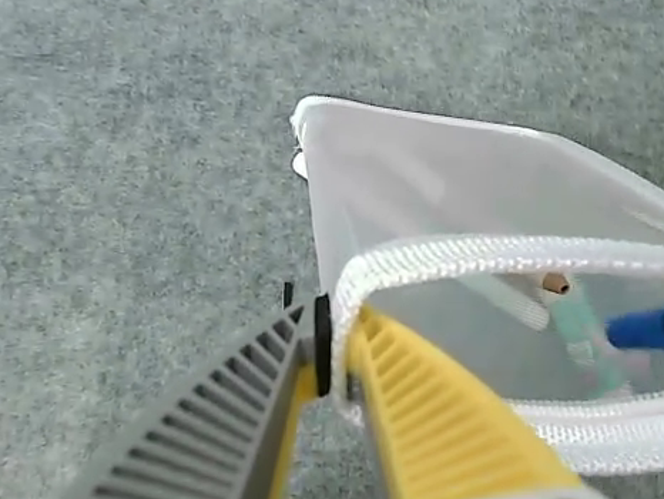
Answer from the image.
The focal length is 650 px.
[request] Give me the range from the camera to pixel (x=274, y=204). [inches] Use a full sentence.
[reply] Pixel (x=274, y=204) appears at a camera distance of 12.0 inches.
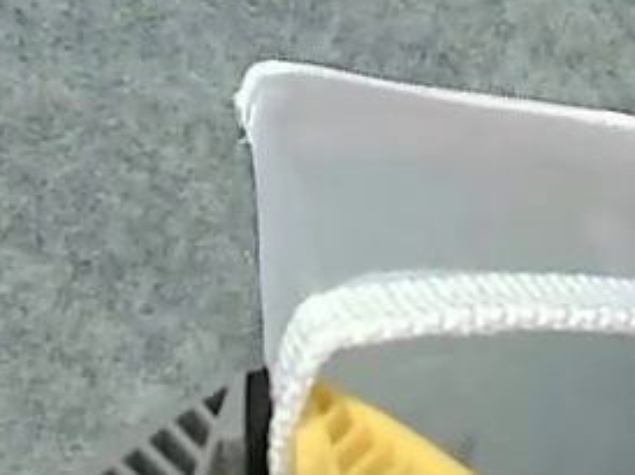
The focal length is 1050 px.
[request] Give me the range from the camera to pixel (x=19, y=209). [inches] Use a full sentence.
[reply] Pixel (x=19, y=209) appears at a camera distance of 11.8 inches.
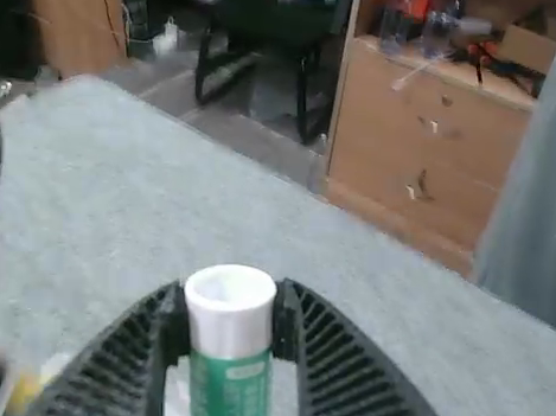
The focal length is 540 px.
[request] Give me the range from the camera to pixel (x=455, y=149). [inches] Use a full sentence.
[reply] Pixel (x=455, y=149) appears at a camera distance of 49.7 inches.
